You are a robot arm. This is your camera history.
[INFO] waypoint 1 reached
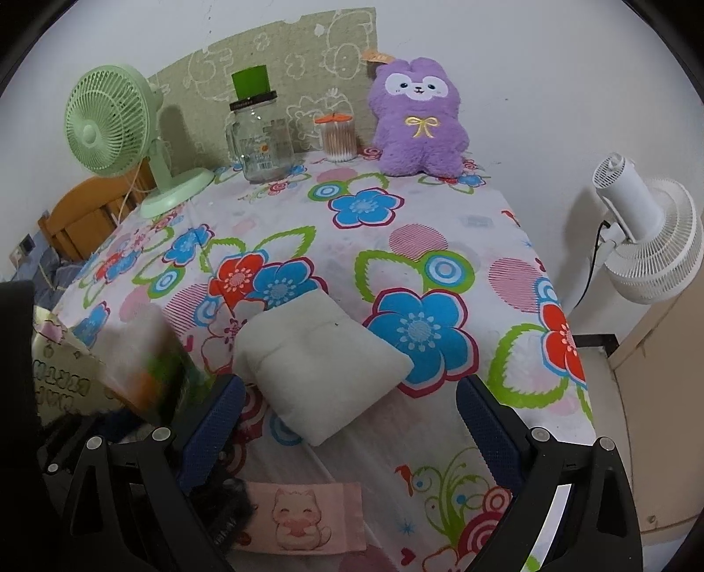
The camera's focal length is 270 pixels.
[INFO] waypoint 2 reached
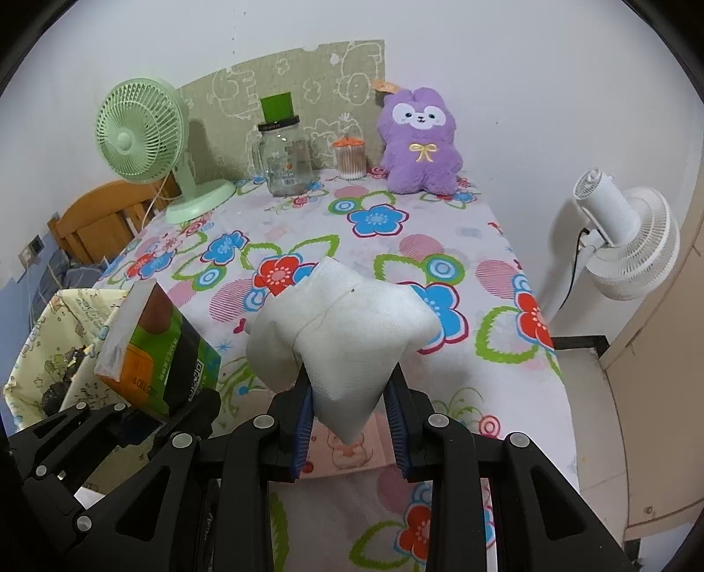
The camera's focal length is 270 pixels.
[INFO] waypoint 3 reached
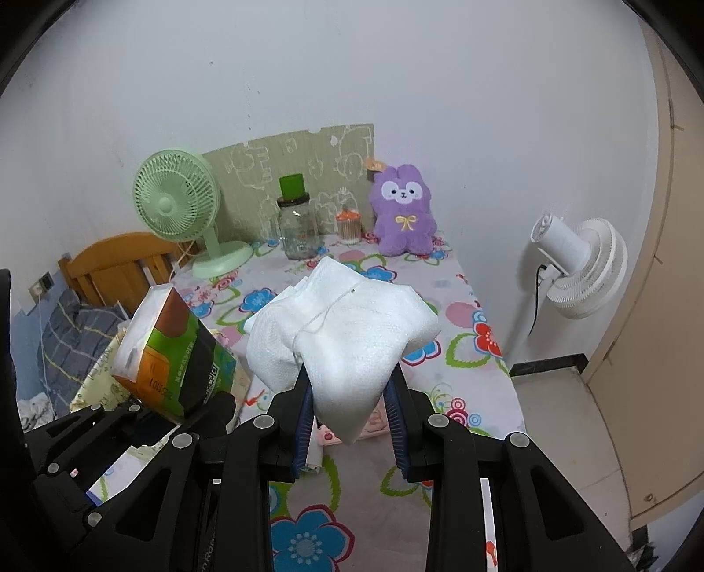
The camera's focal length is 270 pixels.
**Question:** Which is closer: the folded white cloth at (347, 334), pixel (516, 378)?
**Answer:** the folded white cloth at (347, 334)

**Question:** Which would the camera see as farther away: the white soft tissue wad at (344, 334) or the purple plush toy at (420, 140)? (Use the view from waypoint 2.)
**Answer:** the purple plush toy

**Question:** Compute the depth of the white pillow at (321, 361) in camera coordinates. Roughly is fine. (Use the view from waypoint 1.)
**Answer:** 14 cm

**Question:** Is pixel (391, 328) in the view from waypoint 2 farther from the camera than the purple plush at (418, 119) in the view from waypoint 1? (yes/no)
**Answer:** no

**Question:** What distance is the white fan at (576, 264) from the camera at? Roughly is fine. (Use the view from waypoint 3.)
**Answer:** 49 cm

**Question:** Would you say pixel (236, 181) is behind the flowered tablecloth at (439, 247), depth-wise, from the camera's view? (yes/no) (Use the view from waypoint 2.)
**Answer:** yes

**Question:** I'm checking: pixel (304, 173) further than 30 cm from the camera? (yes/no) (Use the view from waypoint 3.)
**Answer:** yes

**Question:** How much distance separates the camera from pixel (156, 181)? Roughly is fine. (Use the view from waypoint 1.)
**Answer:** 39 cm

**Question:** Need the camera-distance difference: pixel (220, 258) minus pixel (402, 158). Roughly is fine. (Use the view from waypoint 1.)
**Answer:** -6 cm

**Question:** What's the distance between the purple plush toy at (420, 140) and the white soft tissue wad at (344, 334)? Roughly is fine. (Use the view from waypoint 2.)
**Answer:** 38 cm

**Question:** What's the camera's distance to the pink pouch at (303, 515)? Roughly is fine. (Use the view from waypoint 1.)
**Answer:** 10 cm

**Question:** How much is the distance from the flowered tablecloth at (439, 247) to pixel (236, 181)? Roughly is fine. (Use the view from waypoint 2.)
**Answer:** 51 cm

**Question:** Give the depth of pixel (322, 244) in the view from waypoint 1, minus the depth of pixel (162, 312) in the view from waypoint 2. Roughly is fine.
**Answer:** 14 cm

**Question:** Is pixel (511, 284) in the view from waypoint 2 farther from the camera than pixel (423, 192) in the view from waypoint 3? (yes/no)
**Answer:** no

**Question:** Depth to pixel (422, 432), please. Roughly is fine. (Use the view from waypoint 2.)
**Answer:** 7 cm

